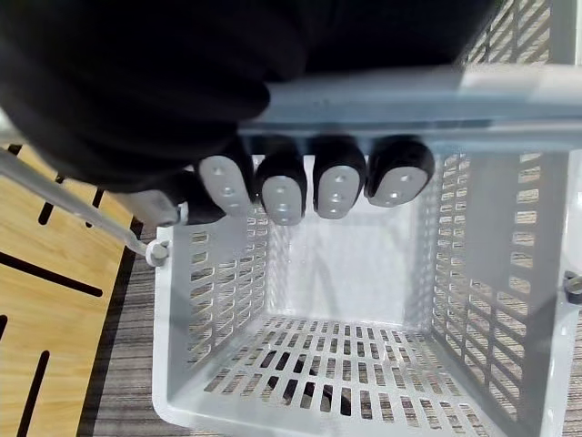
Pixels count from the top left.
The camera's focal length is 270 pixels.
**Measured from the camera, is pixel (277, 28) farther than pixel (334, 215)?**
No.

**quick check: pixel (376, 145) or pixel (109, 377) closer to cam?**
That's pixel (376, 145).

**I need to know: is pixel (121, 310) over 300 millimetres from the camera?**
Yes.

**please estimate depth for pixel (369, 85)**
Roughly 61 millimetres from the viewpoint.

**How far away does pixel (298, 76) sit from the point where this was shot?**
I'd say 61 millimetres.

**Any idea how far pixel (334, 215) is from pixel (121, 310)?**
Roughly 840 millimetres in a straight line.

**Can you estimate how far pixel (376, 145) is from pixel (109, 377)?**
Around 897 millimetres, point to point.

